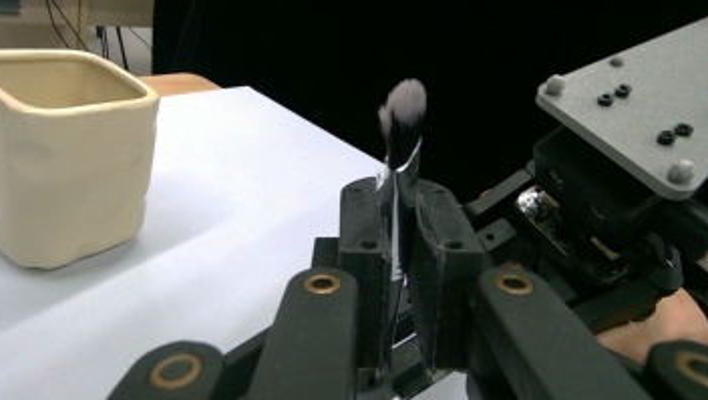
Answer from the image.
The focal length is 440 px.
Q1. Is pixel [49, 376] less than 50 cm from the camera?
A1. Yes

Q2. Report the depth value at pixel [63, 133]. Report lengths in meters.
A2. 0.213 m

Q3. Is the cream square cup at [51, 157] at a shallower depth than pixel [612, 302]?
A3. No

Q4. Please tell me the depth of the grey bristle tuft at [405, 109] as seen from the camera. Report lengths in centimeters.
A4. 8.1 cm

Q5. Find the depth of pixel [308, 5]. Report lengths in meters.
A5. 1.059 m

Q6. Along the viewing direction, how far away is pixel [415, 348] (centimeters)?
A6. 15.2 cm

